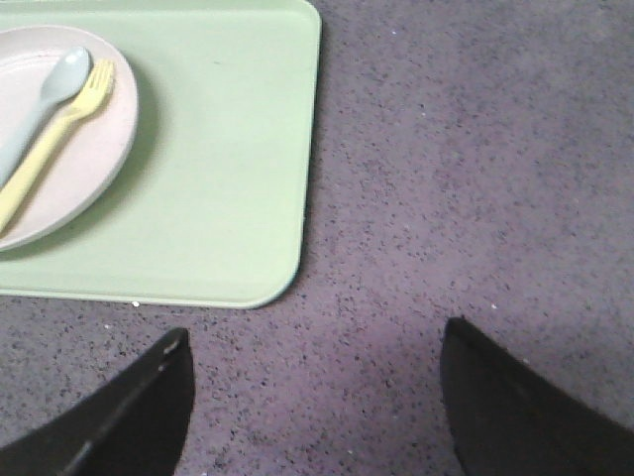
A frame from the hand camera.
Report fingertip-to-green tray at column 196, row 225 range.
231 mm
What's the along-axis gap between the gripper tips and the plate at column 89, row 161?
250 mm
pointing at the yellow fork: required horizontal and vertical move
174 mm left; 38 mm up
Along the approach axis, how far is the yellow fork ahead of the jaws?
299 mm
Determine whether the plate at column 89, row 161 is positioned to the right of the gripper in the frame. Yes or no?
no
